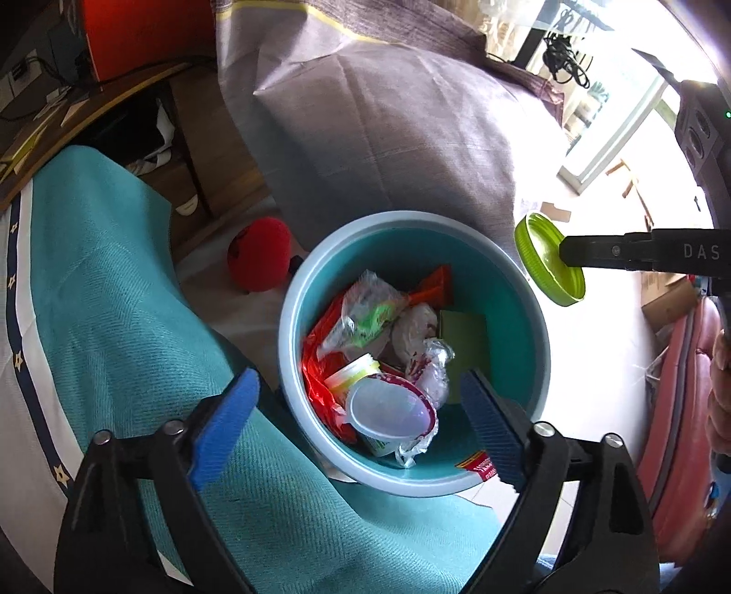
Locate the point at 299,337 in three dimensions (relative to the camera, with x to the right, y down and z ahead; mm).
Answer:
(-44, 32, 211)

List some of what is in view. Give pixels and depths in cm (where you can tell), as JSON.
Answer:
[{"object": "green card", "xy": [466, 338], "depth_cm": 27.2}, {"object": "clear-lidded plastic cup", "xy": [389, 411]}, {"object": "red plush toy", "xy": [259, 256], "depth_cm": 54.4}, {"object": "teal trash bin", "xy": [512, 293], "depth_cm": 24.5}, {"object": "red label", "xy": [478, 466], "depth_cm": 16.9}, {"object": "large grey-purple pillow", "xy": [379, 124], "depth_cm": 24.5}]

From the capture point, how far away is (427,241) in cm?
26.0

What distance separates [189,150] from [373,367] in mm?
414

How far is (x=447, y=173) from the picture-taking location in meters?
0.239

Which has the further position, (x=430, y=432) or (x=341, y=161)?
(x=341, y=161)

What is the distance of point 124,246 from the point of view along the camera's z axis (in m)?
0.150

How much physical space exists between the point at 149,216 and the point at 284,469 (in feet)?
1.150

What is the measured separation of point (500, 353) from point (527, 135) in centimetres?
28.4

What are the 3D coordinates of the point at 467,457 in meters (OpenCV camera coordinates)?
(0.091, 0.133, 0.192)

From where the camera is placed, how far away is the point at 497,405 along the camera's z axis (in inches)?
3.19

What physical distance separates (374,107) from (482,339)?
0.271 meters

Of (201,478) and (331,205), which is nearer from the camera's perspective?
(201,478)

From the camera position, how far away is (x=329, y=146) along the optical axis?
26.6cm

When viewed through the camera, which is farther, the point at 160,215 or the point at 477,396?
the point at 160,215

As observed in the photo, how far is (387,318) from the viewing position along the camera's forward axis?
26.8cm

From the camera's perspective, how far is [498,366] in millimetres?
261

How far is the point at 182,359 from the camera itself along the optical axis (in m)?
0.121
